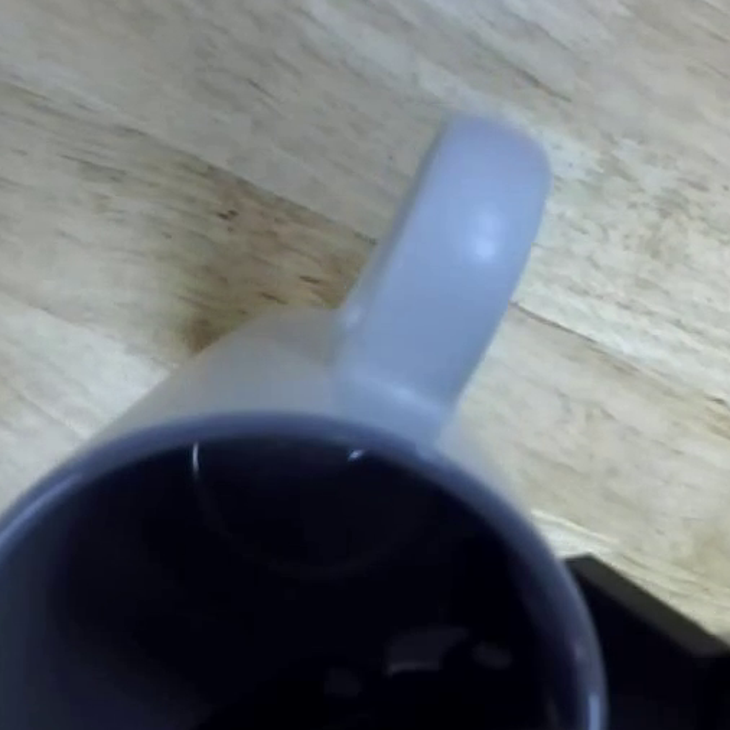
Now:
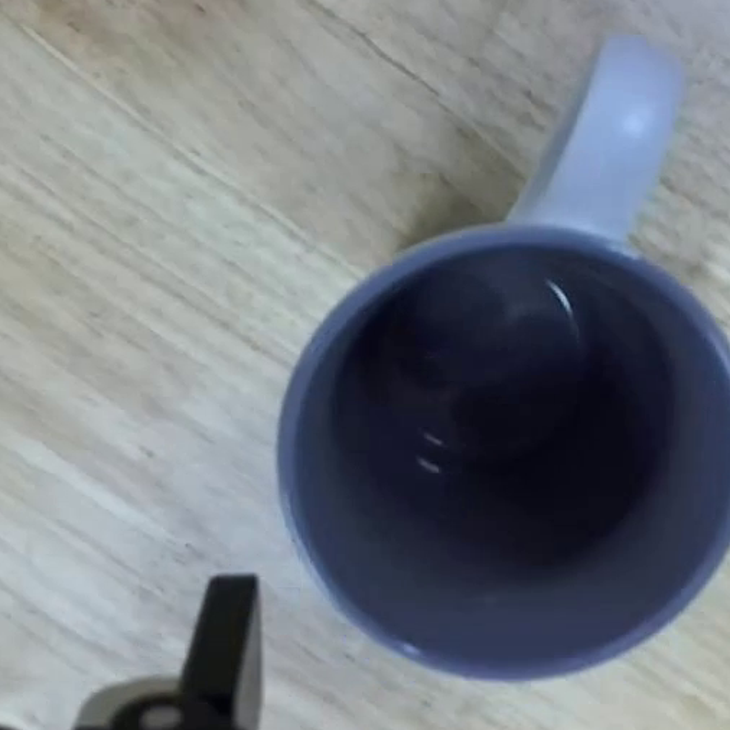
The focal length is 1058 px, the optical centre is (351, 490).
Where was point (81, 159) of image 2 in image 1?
hidden
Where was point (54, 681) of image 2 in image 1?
out of view
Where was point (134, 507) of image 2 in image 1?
out of view
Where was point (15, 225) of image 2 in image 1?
hidden
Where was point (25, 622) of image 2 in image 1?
out of view
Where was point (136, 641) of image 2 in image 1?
out of view
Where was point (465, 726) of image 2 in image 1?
out of view
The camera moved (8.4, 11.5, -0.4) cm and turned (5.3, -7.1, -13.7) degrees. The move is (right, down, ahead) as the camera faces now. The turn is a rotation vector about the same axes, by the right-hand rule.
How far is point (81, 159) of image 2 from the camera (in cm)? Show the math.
In image 1: hidden, so can't triangulate
Estimated depth: about 30.2 cm
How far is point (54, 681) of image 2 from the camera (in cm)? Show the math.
In image 1: out of view, so can't triangulate
Estimated depth: about 35.6 cm
